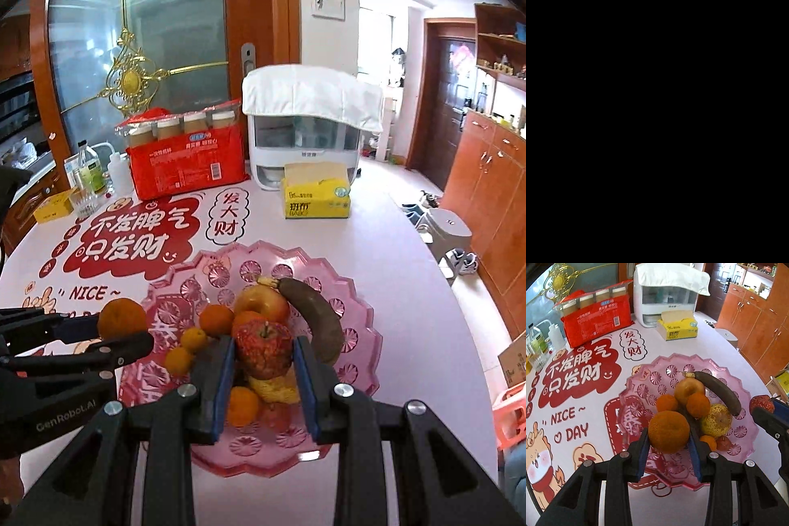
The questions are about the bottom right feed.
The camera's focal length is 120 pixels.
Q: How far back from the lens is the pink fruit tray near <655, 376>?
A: approx. 26.5 cm
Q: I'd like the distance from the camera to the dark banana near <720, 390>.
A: approx. 23.3 cm
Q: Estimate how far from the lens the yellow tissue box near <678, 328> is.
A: approx. 38.7 cm
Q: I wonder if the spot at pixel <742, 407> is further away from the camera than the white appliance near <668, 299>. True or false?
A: false
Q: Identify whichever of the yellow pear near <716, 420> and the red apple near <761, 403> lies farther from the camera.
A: the yellow pear
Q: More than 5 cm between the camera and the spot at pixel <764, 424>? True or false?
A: true
